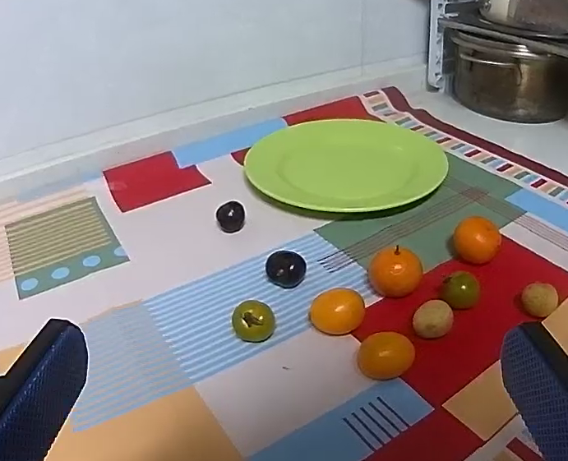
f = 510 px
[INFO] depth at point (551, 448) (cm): 8
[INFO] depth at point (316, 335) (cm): 35
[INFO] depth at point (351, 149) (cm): 59
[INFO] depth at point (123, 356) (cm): 34
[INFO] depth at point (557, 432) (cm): 8
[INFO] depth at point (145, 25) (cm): 52
